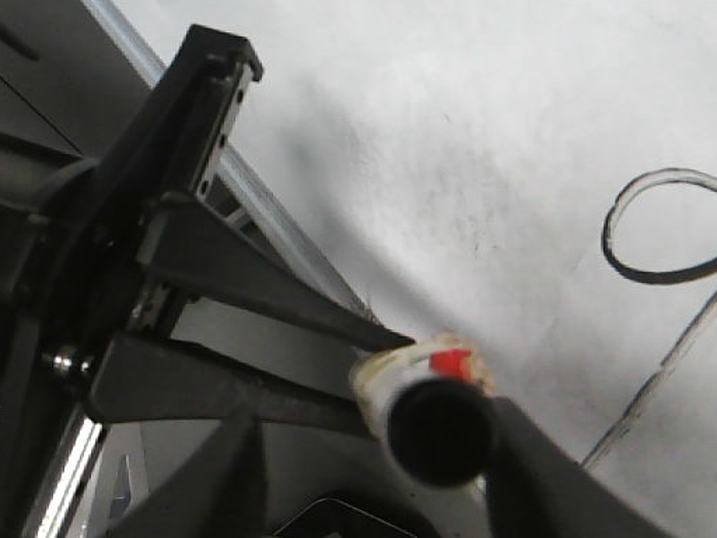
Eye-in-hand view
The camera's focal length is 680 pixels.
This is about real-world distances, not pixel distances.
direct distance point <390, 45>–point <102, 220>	141 millimetres
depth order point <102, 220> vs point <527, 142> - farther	Point <527, 142>
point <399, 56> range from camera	263 millimetres
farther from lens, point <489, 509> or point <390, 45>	Point <390, 45>
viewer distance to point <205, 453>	94 millimetres
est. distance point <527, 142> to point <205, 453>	167 millimetres
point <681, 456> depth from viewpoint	208 millimetres
